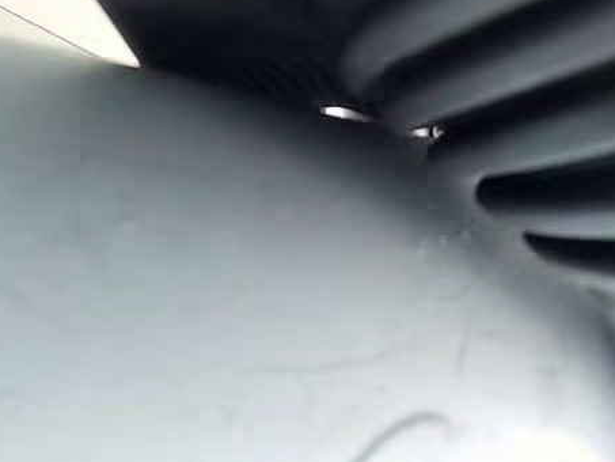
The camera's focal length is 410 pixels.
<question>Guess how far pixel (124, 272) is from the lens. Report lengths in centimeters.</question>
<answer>6.5</answer>
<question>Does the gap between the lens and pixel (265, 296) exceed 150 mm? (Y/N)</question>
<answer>N.</answer>
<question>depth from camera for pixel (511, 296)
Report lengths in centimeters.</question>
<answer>6.2</answer>
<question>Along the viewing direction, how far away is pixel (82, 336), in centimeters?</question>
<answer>6.5</answer>
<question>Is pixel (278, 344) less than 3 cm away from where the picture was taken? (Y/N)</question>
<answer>N.</answer>
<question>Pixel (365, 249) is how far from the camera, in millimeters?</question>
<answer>63</answer>
